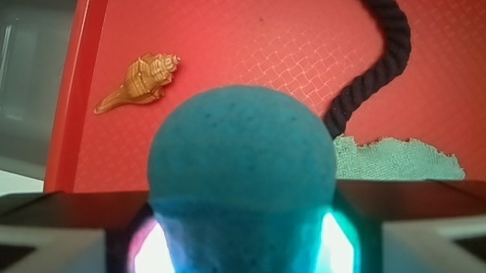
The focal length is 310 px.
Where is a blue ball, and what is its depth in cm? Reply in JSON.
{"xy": [242, 188], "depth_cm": 6.3}
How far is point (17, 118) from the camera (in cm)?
27.1
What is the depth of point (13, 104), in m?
0.273
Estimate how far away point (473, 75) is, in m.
0.226
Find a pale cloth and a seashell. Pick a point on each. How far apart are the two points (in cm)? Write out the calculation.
Pale cloth: pixel (394, 158), depth ≈ 22.4 cm
Seashell: pixel (139, 82), depth ≈ 22.0 cm
Gap in the image plane ≈ 19.7 cm
Depth gap = 22.4 - 22.0 = 0.4 cm
Distance = √(gap in the image plane² + depth gap²) = √(19.7² + 0.4²) = 19.7 cm
